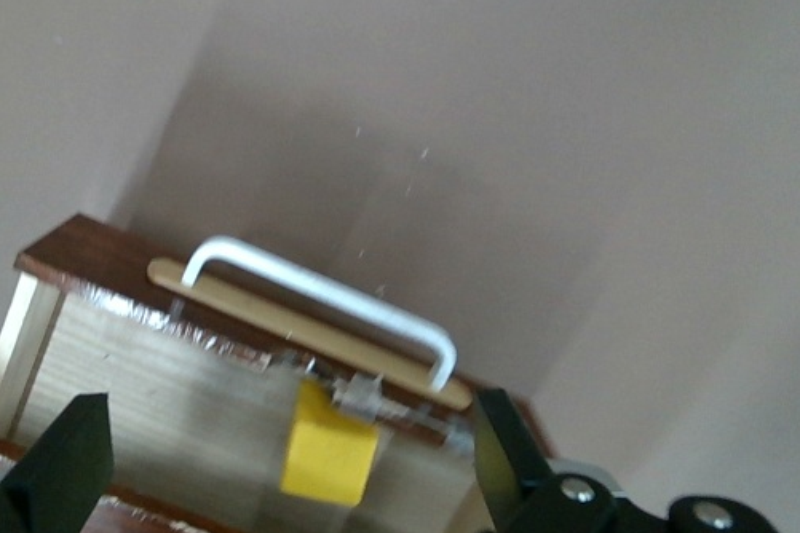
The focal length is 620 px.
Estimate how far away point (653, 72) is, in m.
0.463
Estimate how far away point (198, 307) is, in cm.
33.8
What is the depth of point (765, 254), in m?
0.501
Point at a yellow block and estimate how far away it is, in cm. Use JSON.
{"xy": [331, 447], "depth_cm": 35.4}
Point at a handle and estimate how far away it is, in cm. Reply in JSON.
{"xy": [323, 296], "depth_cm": 35.5}
